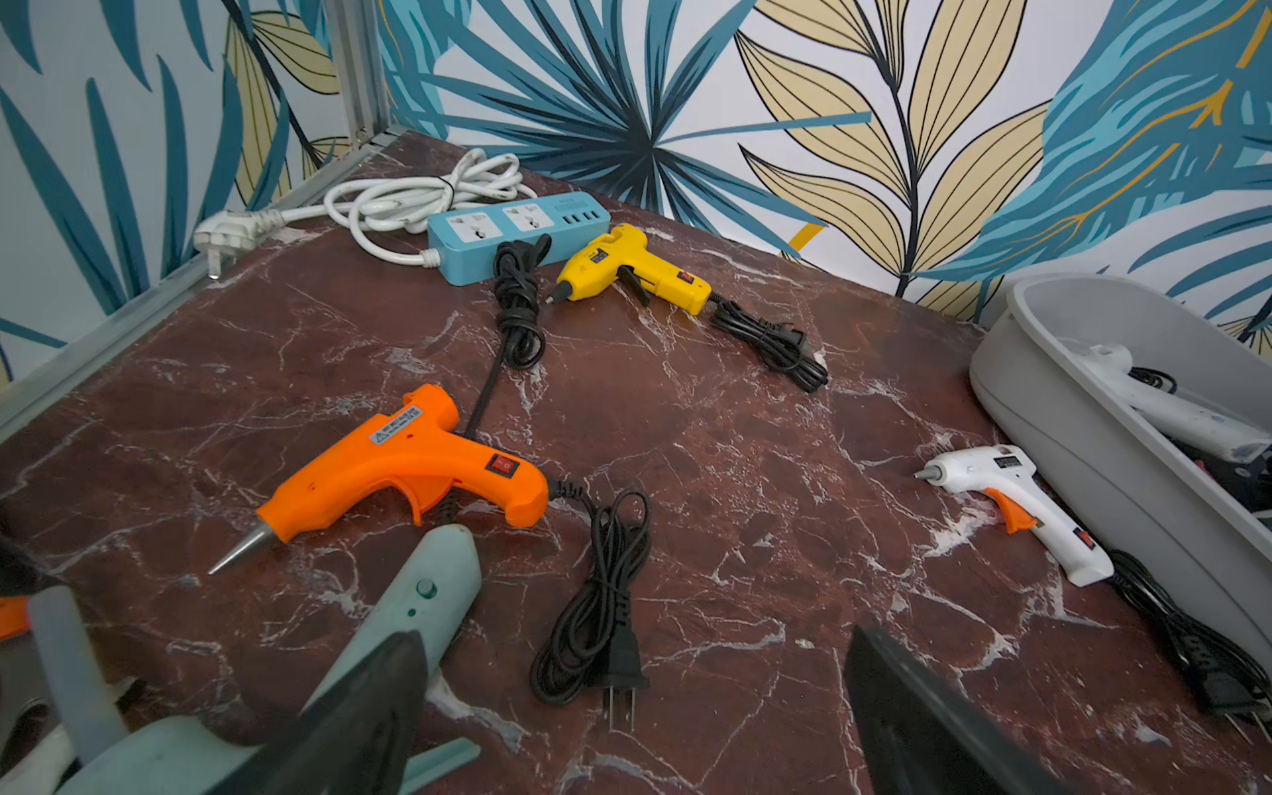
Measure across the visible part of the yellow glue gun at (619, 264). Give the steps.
Physical size ≈ 11.4 cm
Edge pixels: (571, 258), (695, 274)
Size in the image = √((695 − 571)² + (274 − 258)²) = 125 px
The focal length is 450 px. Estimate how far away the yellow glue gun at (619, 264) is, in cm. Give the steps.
Depth = focal length × physical size / size in the image = 450 × 11.4 / 125 = 41.0 cm
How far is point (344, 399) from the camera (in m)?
0.274
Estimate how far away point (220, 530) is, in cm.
21.6
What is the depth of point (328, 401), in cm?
27.1
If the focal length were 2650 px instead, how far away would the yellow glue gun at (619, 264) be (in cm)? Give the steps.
Depth = focal length × physical size / size in the image = 2650 × 11.4 / 125 = 241.7 cm
